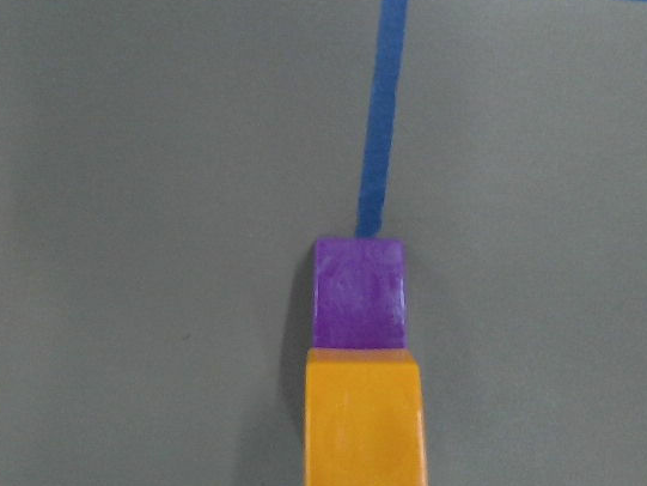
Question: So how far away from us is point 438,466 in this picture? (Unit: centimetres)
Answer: 21.9cm

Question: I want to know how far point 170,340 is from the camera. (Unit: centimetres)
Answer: 21.7cm

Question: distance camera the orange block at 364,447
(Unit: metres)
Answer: 0.149m

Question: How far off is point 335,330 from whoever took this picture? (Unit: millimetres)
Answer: 185mm

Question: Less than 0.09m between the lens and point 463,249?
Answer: No

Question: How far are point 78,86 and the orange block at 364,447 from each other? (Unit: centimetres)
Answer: 16.7cm

